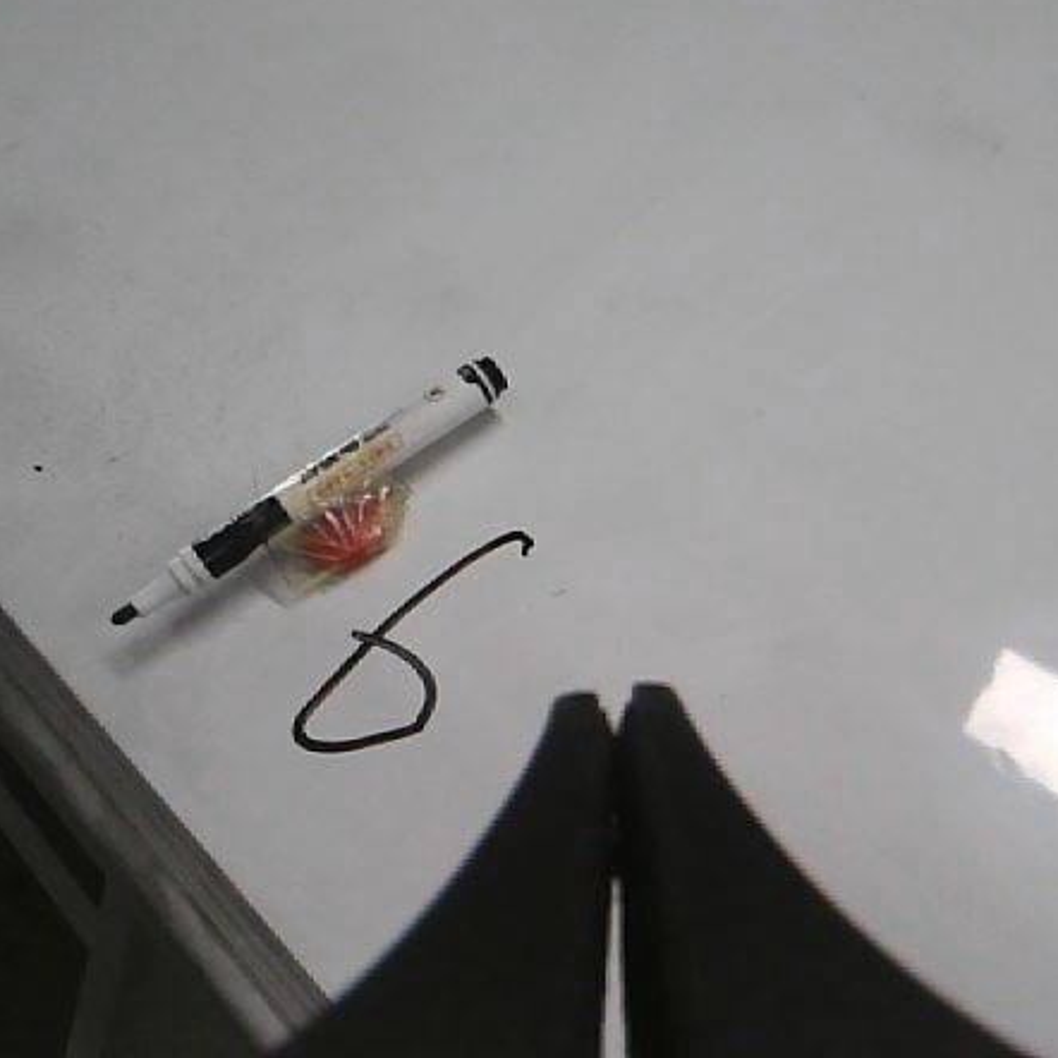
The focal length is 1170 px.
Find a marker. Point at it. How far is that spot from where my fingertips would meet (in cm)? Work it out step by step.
Where the fingertips would meet: pixel (629, 776), depth ≈ 11.7 cm
Marker: pixel (477, 386), depth ≈ 38.9 cm
Ahead = object depth - fingertip depth = 38.9 - 11.7 = 27.2 cm
Right of the fingertips ≈ -4.9 cm
Down from the fingertips ≈ -5.6 cm
Total distance = √(ahead² + right² + down²) = √(27.2² + (-4.9)² + (-5.6)²) = 28.2 cm
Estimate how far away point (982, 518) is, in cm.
34.1
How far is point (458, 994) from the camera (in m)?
0.07
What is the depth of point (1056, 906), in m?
0.28
